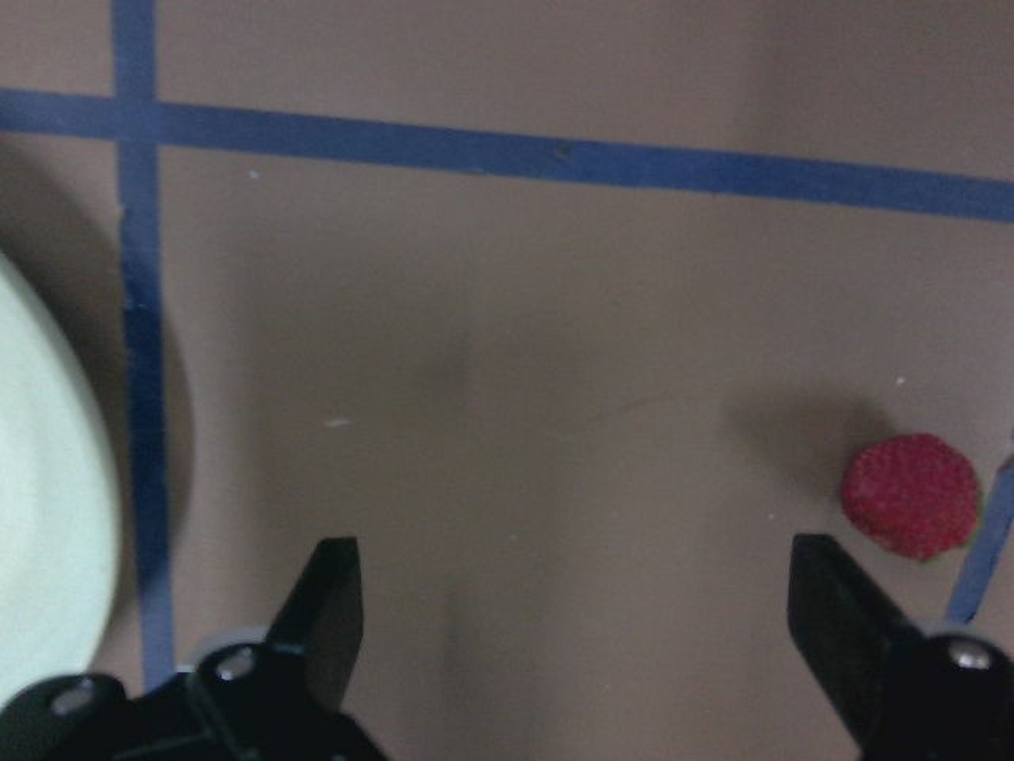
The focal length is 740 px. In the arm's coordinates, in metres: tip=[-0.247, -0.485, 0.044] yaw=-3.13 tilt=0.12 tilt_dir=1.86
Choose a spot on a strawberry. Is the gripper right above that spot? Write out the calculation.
Strawberry: pixel (910, 487)
Spot straight below the gripper: (559, 466)
Error right in the image ~ 0.083 m
Error up in the image ~ 0.003 m
Image right, in the arm's axes = (cos(yaw), sin(yaw)) = (cos(-3.13), sin(-3.13)) = (-1.000, -0.012)
Image up, in the arm's axes = (-sin(yaw), cos(yaw)) = (0.012, -1.000)
Move = error right * image right + error up * image up = 0.083 * (-1.000, -0.012) + 0.003 * (0.012, -1.000) = (-0.083, -0.004) m
New position = tip + move = (-0.247, -0.485) + (-0.083, -0.004) = (-0.330, -0.489) m
Length of the move = sqrt((-0.083)**2 + (-0.004)**2) = 0.083 m
Lined up (within 0.02 m)? 0.083 >= 0.02, so no
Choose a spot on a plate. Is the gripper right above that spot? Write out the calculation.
Plate: pixel (57, 476)
Spot straight below the gripper: (559, 466)
Error right in the image ~ -0.127 m
Error up in the image ~ 0.007 m
Image right, in the arm's axes = (cos(yaw), sin(yaw)) = (cos(-3.13), sin(-3.13)) = (-1.000, -0.012)
Image up, in the arm's axes = (-sin(yaw), cos(yaw)) = (0.012, -1.000)
Move = error right * image right + error up * image up = -0.127 * (-1.000, -0.012) + 0.007 * (0.012, -1.000) = (0.127, -0.005) m
New position = tip + move = (-0.247, -0.485) + (0.127, -0.005) = (-0.120, -0.490) m
Length of the move = sqrt(0.127**2 + (-0.005)**2) = 0.127 m
Lined up (within 0.02 m)? 0.127 >= 0.02, so no
